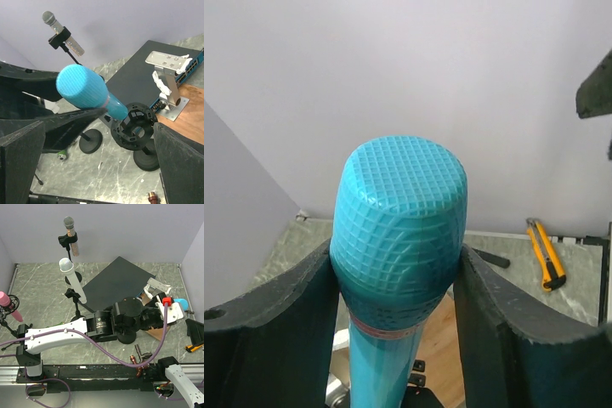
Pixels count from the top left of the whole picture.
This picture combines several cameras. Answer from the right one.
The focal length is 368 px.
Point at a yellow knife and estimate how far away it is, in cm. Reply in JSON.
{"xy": [548, 254], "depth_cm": 60.1}
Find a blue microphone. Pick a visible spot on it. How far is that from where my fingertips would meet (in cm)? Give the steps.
Where the fingertips would meet: at (400, 249), depth ≈ 14.9 cm
Blue microphone: at (401, 229), depth ≈ 9.4 cm
Forward = object depth - fingertip depth = 9.4 - 14.9 = -5.5 cm
Right of the fingertips ≈ 0.3 cm
Down from the fingertips ≈ -1.2 cm
Distance = √(forward² + right² + down²) = √((-5.5)² + 0.3² + (-1.2)²) = 5.6 cm
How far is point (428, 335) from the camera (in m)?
0.586
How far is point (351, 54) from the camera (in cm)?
51.3
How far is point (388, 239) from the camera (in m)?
0.096
